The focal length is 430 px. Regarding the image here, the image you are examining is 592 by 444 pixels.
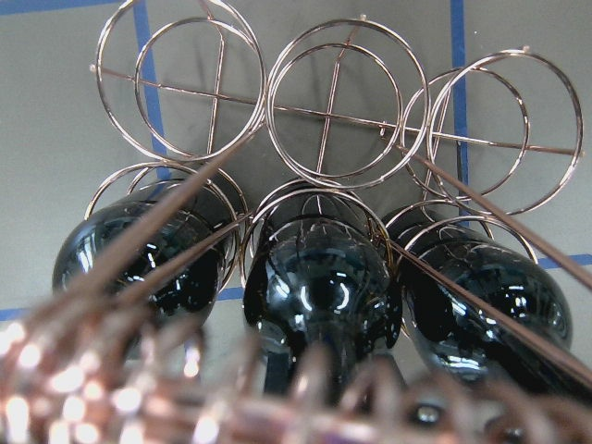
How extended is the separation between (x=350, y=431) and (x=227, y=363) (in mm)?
277

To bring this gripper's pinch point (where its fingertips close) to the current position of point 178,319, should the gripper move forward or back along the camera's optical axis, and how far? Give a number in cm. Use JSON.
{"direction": "forward", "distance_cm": 2.6}

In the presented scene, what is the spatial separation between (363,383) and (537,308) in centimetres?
9.2

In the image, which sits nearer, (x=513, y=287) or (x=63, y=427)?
(x=63, y=427)

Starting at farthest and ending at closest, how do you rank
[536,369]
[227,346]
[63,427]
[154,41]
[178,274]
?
[227,346], [154,41], [178,274], [536,369], [63,427]

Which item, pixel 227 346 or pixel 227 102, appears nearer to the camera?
pixel 227 102

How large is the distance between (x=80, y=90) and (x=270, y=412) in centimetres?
30.5

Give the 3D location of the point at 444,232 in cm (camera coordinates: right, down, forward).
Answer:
(8.1, 0.6, 23.9)

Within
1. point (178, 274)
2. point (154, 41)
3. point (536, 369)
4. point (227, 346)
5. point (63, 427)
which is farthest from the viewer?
point (227, 346)

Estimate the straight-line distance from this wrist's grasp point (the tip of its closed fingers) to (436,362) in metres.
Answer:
0.073

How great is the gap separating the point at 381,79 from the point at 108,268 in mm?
247

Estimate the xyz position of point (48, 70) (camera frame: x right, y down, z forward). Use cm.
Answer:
(-18.9, -11.5, 32.5)

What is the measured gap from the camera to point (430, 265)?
21.5 centimetres

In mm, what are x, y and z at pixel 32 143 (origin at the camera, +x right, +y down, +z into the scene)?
(-207, -61, 335)

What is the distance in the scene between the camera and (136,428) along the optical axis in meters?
0.114

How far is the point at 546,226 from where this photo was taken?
35.5 cm

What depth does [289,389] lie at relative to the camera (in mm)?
129

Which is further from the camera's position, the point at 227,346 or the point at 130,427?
the point at 227,346

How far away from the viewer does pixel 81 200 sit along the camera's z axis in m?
0.345

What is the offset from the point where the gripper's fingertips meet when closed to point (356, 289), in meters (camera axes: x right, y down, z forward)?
(0.012, -0.031, 0.011)

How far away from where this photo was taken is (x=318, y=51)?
0.325 metres

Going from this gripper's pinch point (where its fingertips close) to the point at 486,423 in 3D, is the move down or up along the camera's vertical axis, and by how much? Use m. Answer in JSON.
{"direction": "down", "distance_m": 0.021}

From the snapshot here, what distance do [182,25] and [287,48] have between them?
0.082 meters

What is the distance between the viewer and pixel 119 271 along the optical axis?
0.176 meters

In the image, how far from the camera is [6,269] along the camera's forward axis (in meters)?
0.355

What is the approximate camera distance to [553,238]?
1.174 ft

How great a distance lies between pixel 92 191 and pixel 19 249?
0.260 feet
